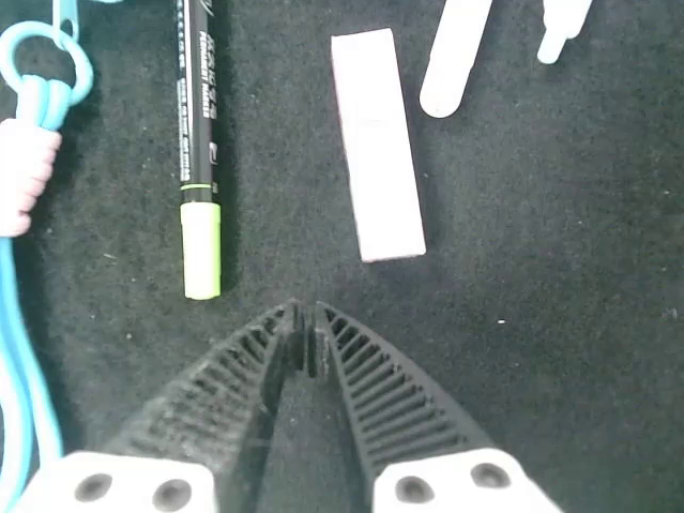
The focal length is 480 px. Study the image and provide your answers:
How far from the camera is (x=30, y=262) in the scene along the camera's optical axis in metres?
0.140

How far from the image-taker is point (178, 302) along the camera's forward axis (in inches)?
5.48

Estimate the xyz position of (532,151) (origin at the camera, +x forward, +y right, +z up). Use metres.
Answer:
(0.141, 0.055, 0.030)

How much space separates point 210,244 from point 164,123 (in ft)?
0.129

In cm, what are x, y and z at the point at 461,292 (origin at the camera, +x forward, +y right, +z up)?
(13.9, 3.4, -1.0)

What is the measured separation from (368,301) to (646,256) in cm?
7.9

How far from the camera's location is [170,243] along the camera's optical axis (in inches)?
5.51

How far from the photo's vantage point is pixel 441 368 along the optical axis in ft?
0.455

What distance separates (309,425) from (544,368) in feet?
0.222

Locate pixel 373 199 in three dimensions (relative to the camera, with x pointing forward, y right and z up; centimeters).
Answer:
(12.5, 0.8, 1.5)

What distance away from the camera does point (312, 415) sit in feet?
0.451

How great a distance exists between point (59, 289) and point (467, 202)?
0.393ft

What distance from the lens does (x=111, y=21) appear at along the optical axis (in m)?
0.143

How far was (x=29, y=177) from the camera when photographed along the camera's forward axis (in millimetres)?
133

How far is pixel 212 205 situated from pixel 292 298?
3.5 cm

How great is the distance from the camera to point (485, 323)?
0.456 feet

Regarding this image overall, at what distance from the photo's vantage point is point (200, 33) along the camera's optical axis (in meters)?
0.134

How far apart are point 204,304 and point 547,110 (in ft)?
0.373
